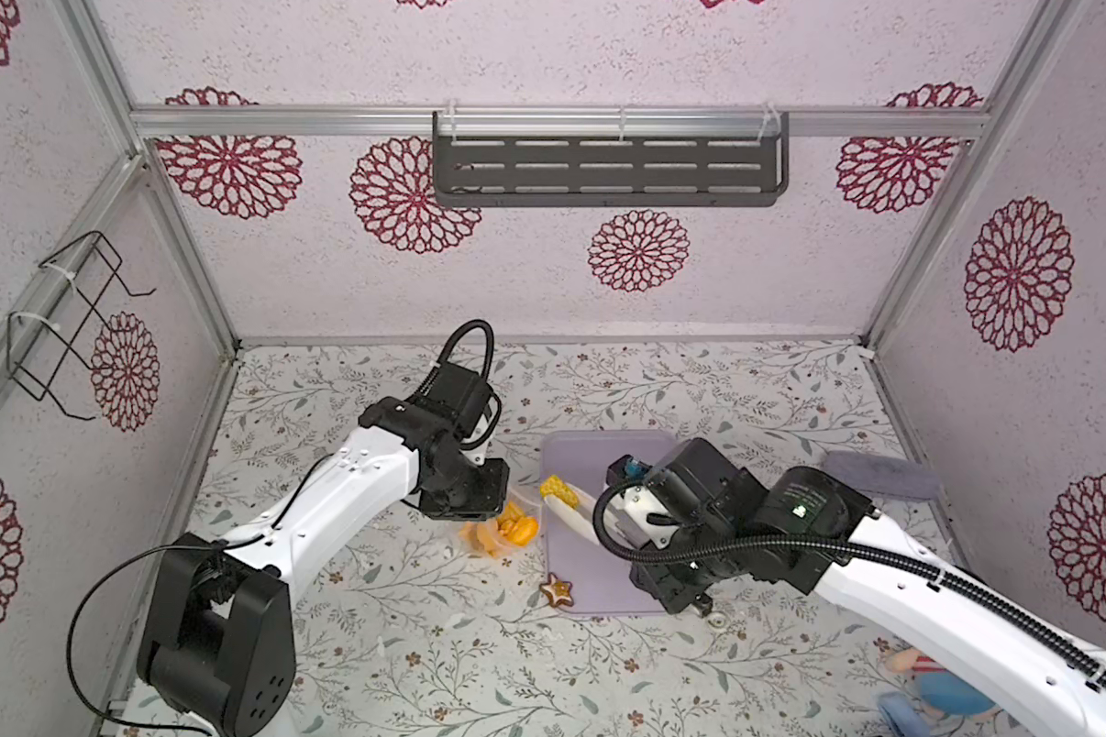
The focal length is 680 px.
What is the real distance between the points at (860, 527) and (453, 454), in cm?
36.1
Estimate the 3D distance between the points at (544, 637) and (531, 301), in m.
0.593
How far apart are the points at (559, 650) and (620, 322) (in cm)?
62.4
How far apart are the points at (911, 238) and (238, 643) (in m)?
1.142
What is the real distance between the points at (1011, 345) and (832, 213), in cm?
32.2
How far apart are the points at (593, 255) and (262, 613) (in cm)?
86.6
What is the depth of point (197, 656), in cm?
47.5
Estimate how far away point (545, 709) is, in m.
0.839
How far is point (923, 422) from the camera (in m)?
1.161
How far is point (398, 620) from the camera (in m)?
0.912
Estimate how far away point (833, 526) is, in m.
0.496
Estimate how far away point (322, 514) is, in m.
0.522
